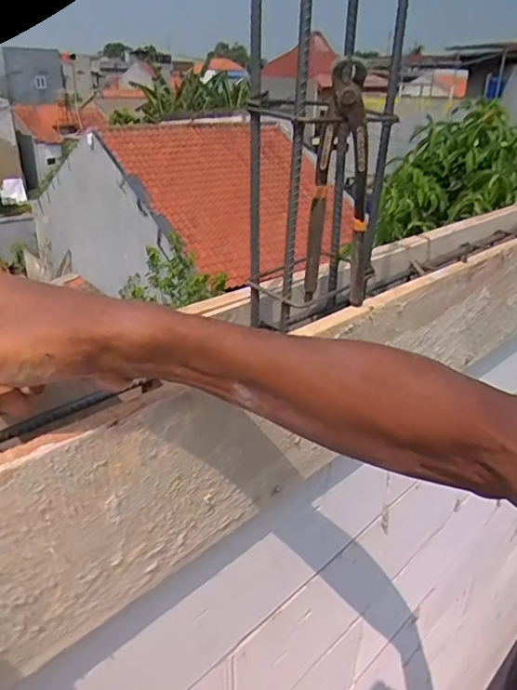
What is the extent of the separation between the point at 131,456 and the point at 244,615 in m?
0.309

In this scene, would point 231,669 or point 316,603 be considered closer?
point 231,669

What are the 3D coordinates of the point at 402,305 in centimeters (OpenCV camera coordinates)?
(15.2, -4.2, 56.7)

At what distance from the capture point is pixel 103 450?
34.9cm

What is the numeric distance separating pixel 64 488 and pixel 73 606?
0.336ft

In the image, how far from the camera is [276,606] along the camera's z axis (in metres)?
0.618

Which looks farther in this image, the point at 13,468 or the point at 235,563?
the point at 235,563

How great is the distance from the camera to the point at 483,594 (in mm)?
1746

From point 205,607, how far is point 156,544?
0.152m

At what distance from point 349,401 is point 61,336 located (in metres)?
0.165

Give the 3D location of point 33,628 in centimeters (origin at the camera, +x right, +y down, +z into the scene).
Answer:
(-14.9, 18.8, 35.5)

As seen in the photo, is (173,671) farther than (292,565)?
No

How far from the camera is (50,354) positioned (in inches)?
11.09

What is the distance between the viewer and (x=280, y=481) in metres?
0.516

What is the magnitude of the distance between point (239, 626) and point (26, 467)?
0.369 meters

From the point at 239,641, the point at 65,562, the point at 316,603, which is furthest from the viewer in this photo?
the point at 316,603

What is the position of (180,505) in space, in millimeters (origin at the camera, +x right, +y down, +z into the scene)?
(-61, 126, 419)

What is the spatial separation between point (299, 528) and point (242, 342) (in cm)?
37.3

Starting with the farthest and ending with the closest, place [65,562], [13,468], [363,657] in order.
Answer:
[363,657]
[65,562]
[13,468]

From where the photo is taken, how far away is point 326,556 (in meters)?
0.668

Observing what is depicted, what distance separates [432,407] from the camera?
310 millimetres

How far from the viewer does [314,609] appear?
2.325 ft

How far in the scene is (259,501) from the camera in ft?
1.664
